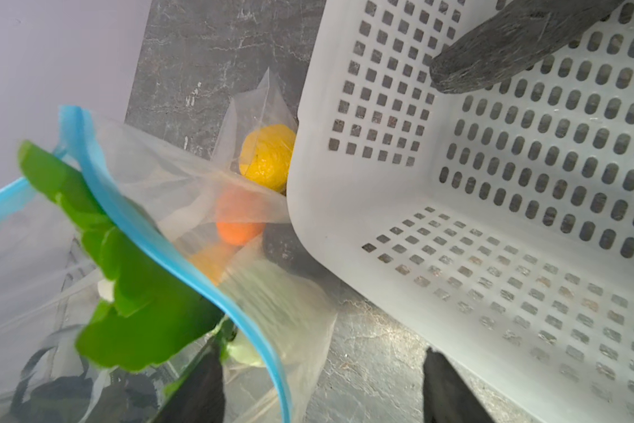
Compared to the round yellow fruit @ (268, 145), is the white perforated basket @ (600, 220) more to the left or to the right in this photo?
right
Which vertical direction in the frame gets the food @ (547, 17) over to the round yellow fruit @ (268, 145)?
down
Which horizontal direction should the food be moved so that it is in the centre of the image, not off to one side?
left
